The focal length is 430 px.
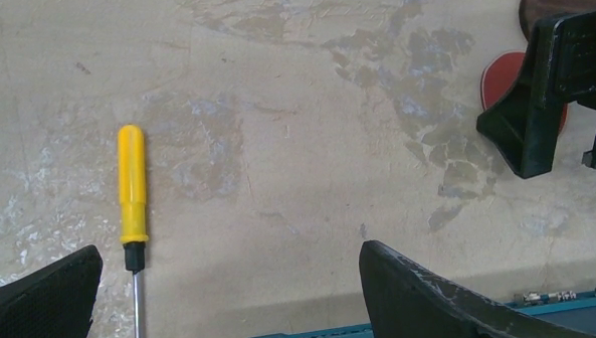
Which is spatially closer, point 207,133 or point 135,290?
point 135,290

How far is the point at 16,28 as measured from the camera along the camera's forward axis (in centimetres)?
30.0

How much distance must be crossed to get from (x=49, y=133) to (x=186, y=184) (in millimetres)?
103

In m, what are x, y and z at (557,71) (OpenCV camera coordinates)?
(0.145, -0.054, 0.257)

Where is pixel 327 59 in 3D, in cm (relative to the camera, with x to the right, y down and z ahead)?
(2.2, -8.7, 34.9)

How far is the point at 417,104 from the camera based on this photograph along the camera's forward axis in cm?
35.8

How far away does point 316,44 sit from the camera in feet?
1.149

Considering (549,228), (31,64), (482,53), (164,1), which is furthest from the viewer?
(482,53)

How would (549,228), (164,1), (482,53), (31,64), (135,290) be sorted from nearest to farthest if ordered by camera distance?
(135,290) → (31,64) → (164,1) → (549,228) → (482,53)

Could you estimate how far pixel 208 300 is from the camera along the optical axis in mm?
288

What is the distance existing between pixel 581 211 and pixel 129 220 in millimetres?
351

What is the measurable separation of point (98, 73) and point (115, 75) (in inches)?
0.46

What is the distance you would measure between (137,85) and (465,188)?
0.866ft

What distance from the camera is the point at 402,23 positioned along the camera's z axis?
0.372 metres

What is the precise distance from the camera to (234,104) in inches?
12.77

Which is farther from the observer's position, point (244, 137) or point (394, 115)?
point (394, 115)

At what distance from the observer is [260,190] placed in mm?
314

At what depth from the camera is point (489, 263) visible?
34.0 cm

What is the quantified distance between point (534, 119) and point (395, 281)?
0.677ft

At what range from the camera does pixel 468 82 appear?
373 millimetres

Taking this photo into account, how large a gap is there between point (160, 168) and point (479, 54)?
28.0 centimetres

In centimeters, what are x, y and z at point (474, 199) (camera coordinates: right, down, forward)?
(13.6, 2.4, 35.0)

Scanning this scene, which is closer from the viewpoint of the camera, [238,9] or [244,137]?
[244,137]
